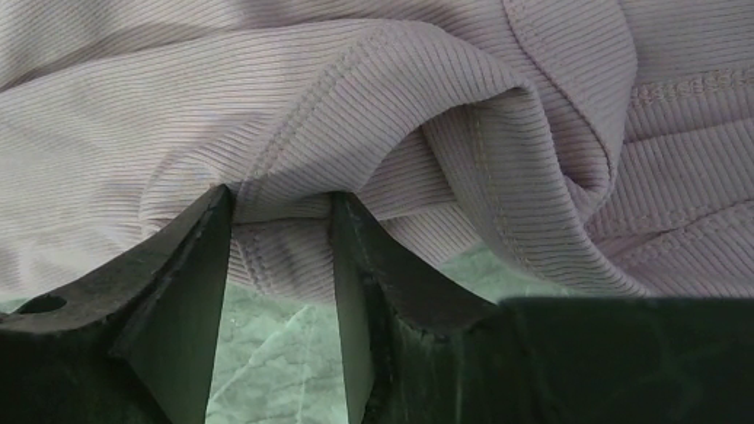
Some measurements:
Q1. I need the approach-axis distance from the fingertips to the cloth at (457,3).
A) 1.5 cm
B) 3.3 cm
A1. B

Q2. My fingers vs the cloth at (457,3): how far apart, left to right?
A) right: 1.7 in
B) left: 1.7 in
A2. A

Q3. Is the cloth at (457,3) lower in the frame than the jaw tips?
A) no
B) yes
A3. A

